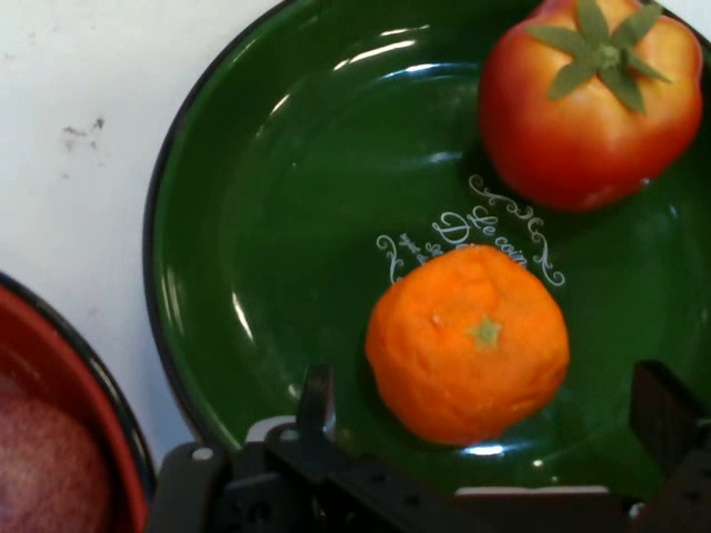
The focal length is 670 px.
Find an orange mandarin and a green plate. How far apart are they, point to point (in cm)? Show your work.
Orange mandarin: pixel (467, 338), depth: about 19.4 cm
Green plate: pixel (278, 221), depth: about 25.8 cm
Gap in the image plane: about 7.3 cm
Depth gap = 25.8 - 19.4 = 6.4 cm
Distance = sqrt(gap in the image plane^2 + depth gap^2) = sqrt(7.3^2 + 6.4^2) = 9.7 cm
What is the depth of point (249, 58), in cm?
25.1
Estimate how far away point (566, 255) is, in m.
0.25
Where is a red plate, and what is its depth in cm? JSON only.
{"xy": [54, 368], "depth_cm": 21.7}
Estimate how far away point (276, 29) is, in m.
0.25
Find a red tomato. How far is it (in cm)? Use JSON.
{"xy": [588, 107], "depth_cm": 20.8}
